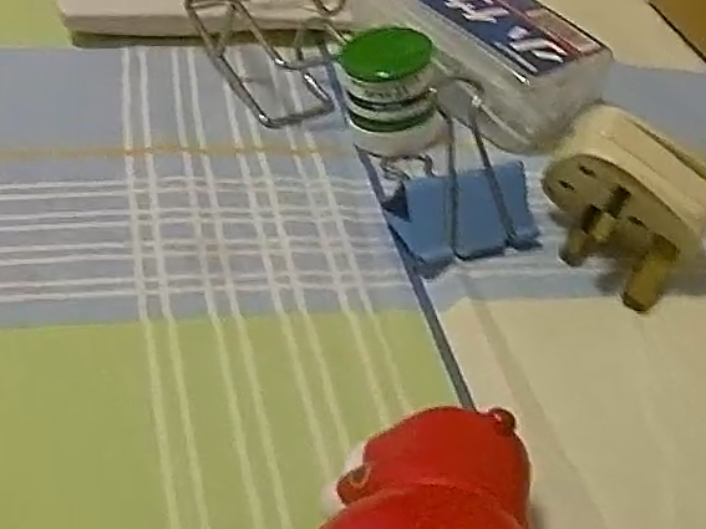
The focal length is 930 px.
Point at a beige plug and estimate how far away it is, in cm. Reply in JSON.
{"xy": [633, 189], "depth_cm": 24.9}
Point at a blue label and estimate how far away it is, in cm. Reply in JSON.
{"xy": [536, 42], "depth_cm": 30.3}
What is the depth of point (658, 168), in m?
0.25
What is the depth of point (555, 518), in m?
0.21
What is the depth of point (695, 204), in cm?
25.2
